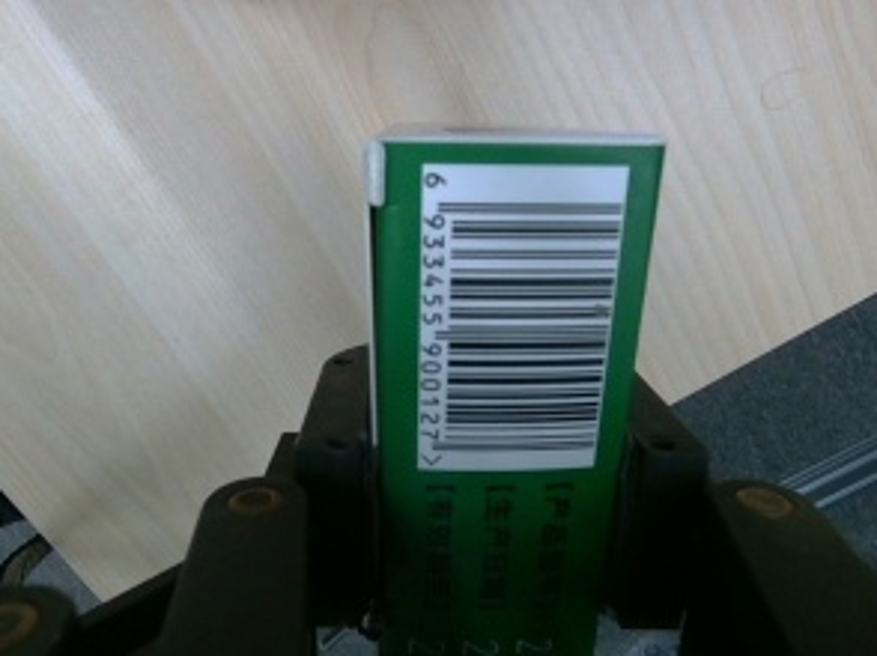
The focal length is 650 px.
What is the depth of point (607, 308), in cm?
7.2
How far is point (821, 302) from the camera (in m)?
0.298
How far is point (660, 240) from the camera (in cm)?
28.5
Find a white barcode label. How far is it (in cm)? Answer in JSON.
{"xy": [523, 222], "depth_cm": 6.8}
